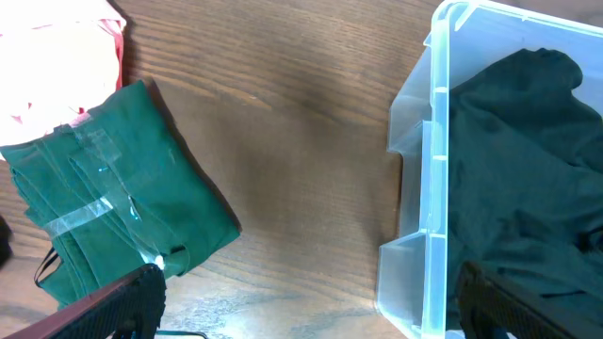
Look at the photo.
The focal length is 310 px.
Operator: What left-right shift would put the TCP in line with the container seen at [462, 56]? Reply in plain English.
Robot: Roughly 14 centimetres right.
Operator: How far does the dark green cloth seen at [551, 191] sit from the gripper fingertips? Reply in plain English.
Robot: The dark green cloth seen at [551, 191] is 23 centimetres away.
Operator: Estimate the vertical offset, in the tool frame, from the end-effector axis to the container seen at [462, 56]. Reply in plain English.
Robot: It's 5 centimetres up.
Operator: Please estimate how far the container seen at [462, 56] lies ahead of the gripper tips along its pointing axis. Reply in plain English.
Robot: 21 centimetres or so.
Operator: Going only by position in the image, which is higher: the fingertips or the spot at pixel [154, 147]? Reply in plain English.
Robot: The spot at pixel [154, 147] is higher in the image.
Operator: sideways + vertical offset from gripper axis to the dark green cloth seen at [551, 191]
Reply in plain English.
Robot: To center the dark green cloth seen at [551, 191] on the tool axis, the gripper moves 19 centimetres right and 4 centimetres down.
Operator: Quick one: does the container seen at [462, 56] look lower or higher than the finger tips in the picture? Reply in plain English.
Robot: The container seen at [462, 56] is higher in the picture.
